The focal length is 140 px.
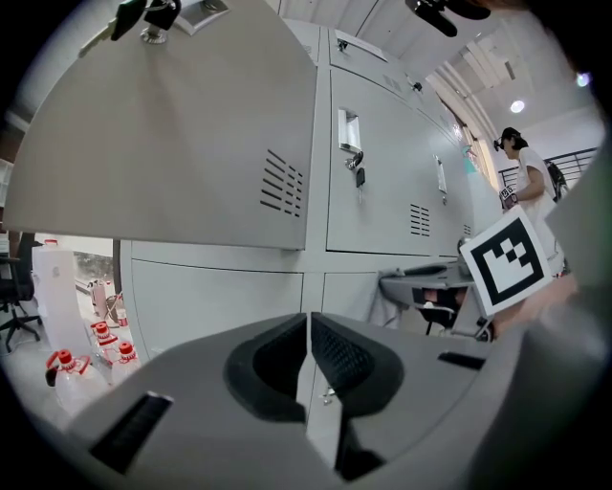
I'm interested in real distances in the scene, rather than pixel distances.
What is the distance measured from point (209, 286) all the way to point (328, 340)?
0.16 meters

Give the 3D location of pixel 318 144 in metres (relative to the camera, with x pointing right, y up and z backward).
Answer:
(0.018, 0.155, -0.198)

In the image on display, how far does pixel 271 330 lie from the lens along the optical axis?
0.08 meters

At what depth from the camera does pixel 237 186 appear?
0.10 meters

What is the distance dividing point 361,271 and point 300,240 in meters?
0.11

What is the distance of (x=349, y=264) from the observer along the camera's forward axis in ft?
0.68

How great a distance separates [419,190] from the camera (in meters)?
0.25

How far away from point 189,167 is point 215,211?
0.110ft

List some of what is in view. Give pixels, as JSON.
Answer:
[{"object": "red-capped bottles", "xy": [100, 344]}]

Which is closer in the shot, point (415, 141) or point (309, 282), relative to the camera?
point (309, 282)

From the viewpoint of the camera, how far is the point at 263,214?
12.9 centimetres

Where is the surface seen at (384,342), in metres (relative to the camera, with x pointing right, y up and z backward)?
(0.041, -0.052, -0.062)

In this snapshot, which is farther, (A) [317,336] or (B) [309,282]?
(B) [309,282]

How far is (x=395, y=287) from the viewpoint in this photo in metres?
0.17

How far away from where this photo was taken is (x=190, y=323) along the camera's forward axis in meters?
0.15

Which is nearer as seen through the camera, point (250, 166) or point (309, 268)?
point (250, 166)

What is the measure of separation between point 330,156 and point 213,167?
0.18 metres

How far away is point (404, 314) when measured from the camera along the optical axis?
236 mm
